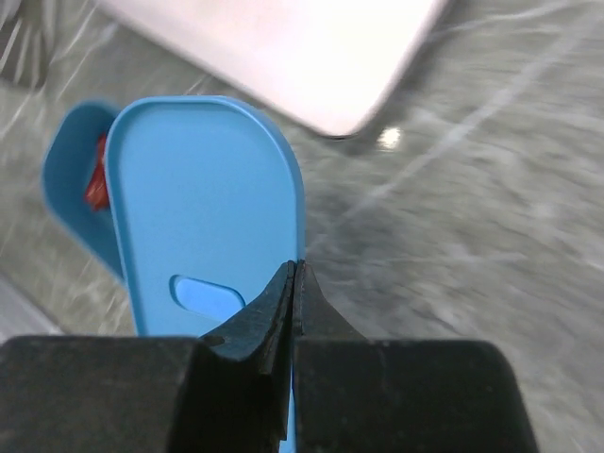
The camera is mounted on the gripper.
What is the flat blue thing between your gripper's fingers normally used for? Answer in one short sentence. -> It looks like a lid, which is normally used to cover a container.
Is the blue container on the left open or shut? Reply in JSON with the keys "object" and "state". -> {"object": "blue container", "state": "open"}
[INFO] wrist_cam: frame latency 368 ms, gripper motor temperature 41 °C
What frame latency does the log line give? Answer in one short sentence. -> The frame latency is 368 ms.
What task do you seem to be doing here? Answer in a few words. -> Handling a container's lid
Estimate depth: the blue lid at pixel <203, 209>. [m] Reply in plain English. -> That's 0.165 m.
